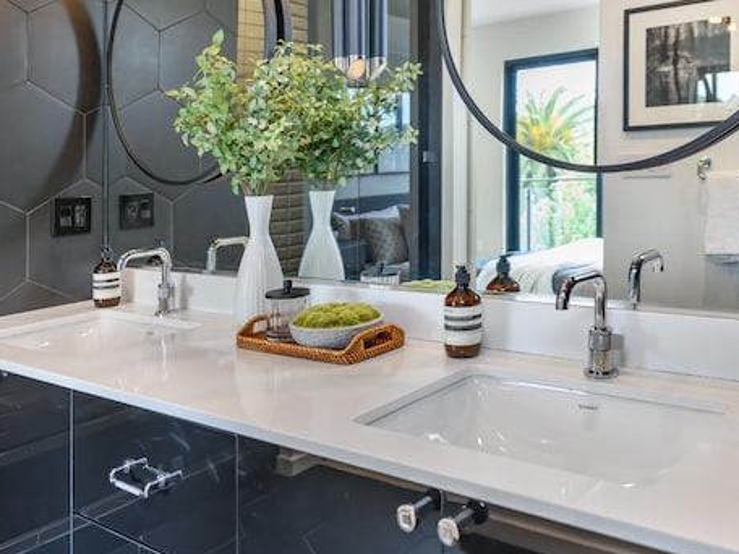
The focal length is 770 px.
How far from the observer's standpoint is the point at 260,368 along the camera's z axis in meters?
1.42

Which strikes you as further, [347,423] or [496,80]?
[496,80]

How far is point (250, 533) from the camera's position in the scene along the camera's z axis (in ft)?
3.62

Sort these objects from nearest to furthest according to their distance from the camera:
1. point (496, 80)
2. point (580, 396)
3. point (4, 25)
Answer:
point (580, 396)
point (496, 80)
point (4, 25)

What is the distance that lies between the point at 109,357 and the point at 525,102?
0.96 metres

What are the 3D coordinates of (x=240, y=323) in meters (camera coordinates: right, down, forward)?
(-0.29, 0.10, 1.73)

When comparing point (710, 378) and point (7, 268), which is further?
point (7, 268)

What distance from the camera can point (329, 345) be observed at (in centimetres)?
149

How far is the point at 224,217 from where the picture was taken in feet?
6.64

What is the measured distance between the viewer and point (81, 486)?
54.5 inches

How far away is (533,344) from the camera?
1.48 m

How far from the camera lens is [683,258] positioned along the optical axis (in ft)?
4.44

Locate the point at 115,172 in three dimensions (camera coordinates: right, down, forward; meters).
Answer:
(-0.73, -0.30, 2.20)

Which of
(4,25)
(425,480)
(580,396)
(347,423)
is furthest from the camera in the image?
(4,25)

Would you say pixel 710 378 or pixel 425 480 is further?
pixel 710 378

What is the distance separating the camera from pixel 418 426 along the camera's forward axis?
48.1 inches

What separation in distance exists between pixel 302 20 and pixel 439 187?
1.89ft

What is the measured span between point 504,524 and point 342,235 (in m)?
1.02

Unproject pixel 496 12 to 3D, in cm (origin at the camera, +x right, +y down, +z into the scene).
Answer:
(25, -52, 153)

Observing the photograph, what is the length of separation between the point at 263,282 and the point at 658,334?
2.72 ft

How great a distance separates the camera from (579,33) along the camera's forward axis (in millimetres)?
1435

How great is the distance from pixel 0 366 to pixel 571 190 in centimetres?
118

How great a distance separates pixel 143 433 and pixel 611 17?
3.59 ft
